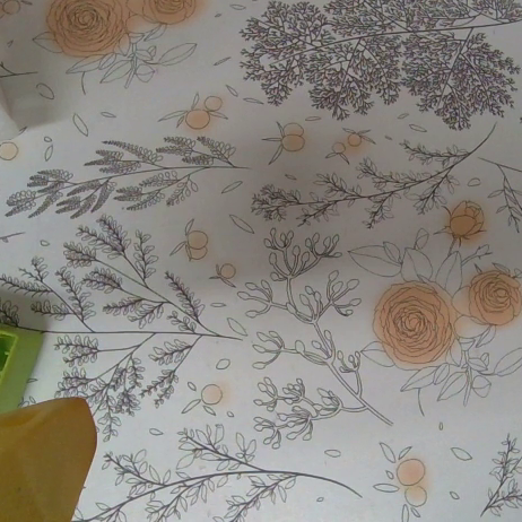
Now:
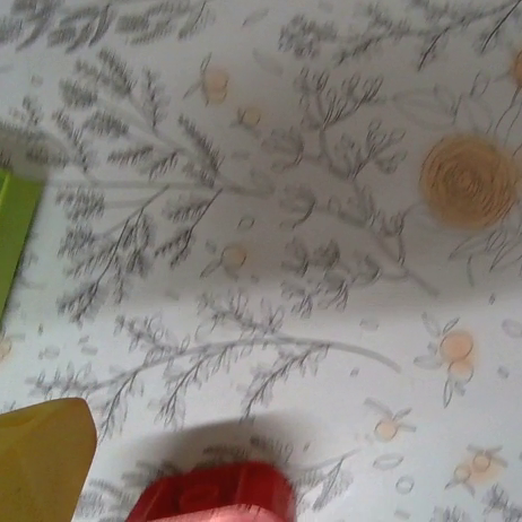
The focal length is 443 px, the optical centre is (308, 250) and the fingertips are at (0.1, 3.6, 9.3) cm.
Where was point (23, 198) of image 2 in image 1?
[27, 348]
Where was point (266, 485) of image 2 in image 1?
out of view
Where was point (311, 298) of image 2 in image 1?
[280, 431]
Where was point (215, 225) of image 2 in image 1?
[195, 366]
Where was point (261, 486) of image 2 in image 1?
out of view
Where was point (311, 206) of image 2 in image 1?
[279, 347]
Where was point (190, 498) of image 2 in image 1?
out of view
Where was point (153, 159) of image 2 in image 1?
[142, 309]
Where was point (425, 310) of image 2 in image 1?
[382, 439]
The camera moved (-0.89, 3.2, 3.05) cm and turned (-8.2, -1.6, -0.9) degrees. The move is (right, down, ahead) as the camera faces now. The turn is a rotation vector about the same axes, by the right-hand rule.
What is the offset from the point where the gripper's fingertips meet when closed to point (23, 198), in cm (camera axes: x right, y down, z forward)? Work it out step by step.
Same point in image 1: (27, 348)
Lens distortion: small
With the camera's turn undone = (27, 348) rotated by (8.2, 1.6, 0.9) degrees = (48, 278)
Shift in y = 278 - 198 = 80 px
Pixels from centre = 278 - 250 = 28 px
Depth = (focal length * move down - pixels from centre * move ahead) / shift = (443 * 3.2 - 28 * 3.05) / 80 = (1417.6 - 85.4) / 80 = 1332.2 / 80 = 16.7 cm
Right of the camera = (x - centre x) * depth / focal length = (23 - 308) * 16.7 / 443 = -10.7 cm
Down from the camera = (y - centre y) * depth / focal length = (198 - 250) * 16.7 / 443 = -2.0 cm
From the fingertips = (right, down, depth) - fingertips = (-10.7, -2.0, 16.7) - (0.1, 3.6, 9.3) = (-10.8, -5.6, 7.4) cm
Between the fingers? no
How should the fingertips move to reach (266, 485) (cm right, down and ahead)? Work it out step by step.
Same point in image 1: out of view, so can't triangulate
Depth: about 15.3 cm
Right of the camera = (x - centre x) * depth / focal length = (266 - 308) * 15.3 / 443 = -1.5 cm
Down from the camera = (y - centre y) * depth / focal length = (485 - 250) * 15.3 / 443 = 8.1 cm
From the fingertips = (right, down, depth) - fingertips = (-1.5, 8.1, 15.3) - (0.1, 3.6, 9.3) = (-1.6, 4.5, 6.0) cm
Between the fingers? no
